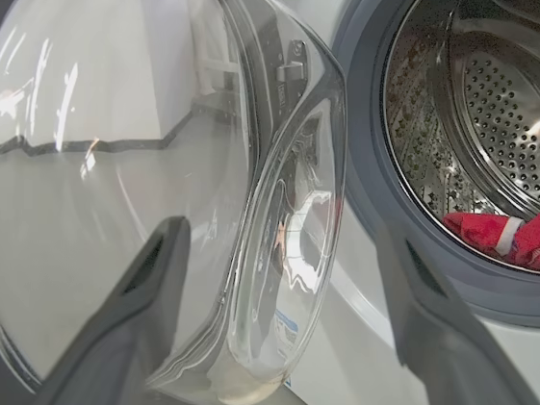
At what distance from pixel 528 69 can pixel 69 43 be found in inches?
25.63

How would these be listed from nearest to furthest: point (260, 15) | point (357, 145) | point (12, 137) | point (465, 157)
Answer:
1. point (12, 137)
2. point (260, 15)
3. point (357, 145)
4. point (465, 157)

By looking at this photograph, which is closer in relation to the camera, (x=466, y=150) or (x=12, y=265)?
(x=12, y=265)

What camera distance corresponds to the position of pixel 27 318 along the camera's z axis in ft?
0.636

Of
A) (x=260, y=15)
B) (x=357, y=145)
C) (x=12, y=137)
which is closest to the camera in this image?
(x=12, y=137)

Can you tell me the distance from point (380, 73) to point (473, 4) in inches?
10.17

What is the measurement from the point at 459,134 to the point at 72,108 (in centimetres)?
65.2

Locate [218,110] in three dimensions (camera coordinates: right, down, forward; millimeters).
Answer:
(-26, -46, 229)

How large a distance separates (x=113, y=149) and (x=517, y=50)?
63.6cm

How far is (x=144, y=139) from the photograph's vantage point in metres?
0.199

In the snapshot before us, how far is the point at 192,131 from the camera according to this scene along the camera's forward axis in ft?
0.712

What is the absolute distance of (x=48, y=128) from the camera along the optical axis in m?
0.181

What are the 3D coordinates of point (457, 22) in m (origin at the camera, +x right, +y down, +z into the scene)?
(0.268, -0.256, 0.647)

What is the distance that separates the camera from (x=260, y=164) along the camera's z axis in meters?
0.255

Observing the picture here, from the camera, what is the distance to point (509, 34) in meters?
0.632

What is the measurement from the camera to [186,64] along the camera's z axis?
0.214m

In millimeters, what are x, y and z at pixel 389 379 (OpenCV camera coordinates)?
(126, 187, 518)

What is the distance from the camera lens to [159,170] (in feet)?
0.672

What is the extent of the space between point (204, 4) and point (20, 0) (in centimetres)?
8.5

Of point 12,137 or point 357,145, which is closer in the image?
point 12,137

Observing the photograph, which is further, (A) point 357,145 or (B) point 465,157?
(B) point 465,157

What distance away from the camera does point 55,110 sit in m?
0.182

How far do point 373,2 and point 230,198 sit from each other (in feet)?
0.842
